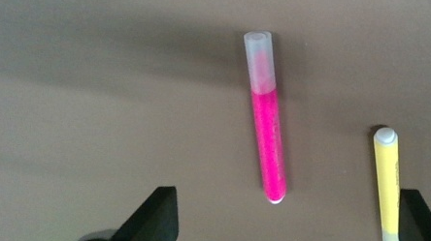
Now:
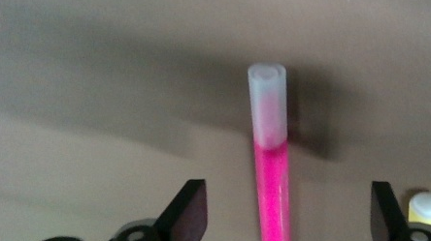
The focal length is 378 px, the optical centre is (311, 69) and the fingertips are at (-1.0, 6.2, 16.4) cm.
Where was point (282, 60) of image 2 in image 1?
[268, 27]
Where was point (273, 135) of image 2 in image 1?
[265, 85]
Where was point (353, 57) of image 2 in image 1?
[319, 22]
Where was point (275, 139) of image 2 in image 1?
[267, 88]
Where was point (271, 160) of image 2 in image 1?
[265, 105]
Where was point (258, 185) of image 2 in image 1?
[256, 127]
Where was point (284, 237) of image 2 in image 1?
[280, 172]
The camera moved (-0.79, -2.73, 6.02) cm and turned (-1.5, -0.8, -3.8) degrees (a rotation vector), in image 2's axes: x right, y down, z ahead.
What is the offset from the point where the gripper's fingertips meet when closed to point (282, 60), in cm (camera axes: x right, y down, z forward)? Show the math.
Match in image 1: (268, 27)
Lens distortion: small
With the camera's turn undone = (268, 27) rotated by (1.5, 0.8, 3.8) degrees = (276, 14)
Shift in y = 14 - 60 = -46 px
Pixels from centre = 14 - 69 = -55 px
Depth = (focal length × move down - pixels from centre × move ahead) / shift = (378 × (-2.73) - (-55) × 6.02) / (-46) = (-1031.94 - (-331.1)) / (-46) = -700.84 / (-46) = 15.2 cm
Right of the camera = (x - centre x) × depth / focal length = (282 - 311) × 15.2 / 378 = -1.2 cm
Down from the camera = (y - centre y) × depth / focal length = (60 - 69) × 15.2 / 378 = -0.4 cm
Offset = (right, down, depth) - fingertips = (-1.2, -0.4, 15.2) - (-1.0, 6.2, 16.4) = (-0.2, -6.6, -1.2) cm
Between the fingers? no
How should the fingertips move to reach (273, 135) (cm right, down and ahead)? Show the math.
Match in image 1: (265, 85)
Lens distortion: small
With the camera's turn undone = (265, 85) rotated by (1.5, 0.8, 3.8) degrees = (270, 72)
Shift in y = 72 - 135 = -63 px
Pixels from centre = 72 - 69 = 3 px
Depth = (focal length × move down - pixels from centre × move ahead) / shift = (378 × (-2.73) - 3 × 6.02) / (-63) = (-1031.94 - 18.06) / (-63) = -1050 / (-63) = 16.7 cm
Right of the camera = (x - centre x) × depth / focal length = (273 - 311) × 16.7 / 378 = -1.7 cm
Down from the camera = (y - centre y) × depth / focal length = (135 - 69) × 16.7 / 378 = 2.9 cm
Offset = (right, down, depth) - fingertips = (-1.7, 2.9, 16.7) - (-1.0, 6.2, 16.4) = (-0.7, -3.3, 0.3) cm
Between the fingers? no
